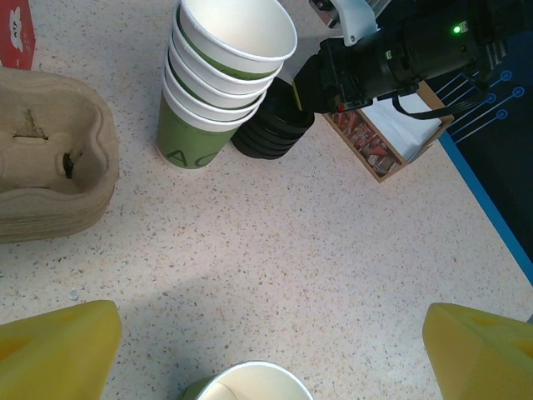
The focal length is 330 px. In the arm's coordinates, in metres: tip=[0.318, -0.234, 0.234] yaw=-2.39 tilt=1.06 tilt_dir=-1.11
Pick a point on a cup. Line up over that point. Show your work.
Cup: at (245, 37)
Where the gripper would land: (148, 359)
Error right in the image ≈ 0.010 m
Error up in the image ≈ 0.229 m
Image right, in the arm's axes = (cos(yaw), sin(yaw)) = (cos(-2.39), sin(-2.39)) = (-0.731, -0.683)
Image up, in the arm's axes = (-sin(yaw), cos(yaw)) = (0.683, -0.731)
Move = error right · image right + error up · image up = 0.010 · (-0.731, -0.683) + 0.229 · (0.683, -0.731) = (0.149, -0.174) m
Target = tip + move = (0.318, -0.234) + (0.149, -0.174) = (0.467, -0.408) m
Distance to move = √(0.149² + (-0.174)²) = 0.229 m
Lined up before moving (within 0.02 m)? 0.229 ≥ 0.02, so no
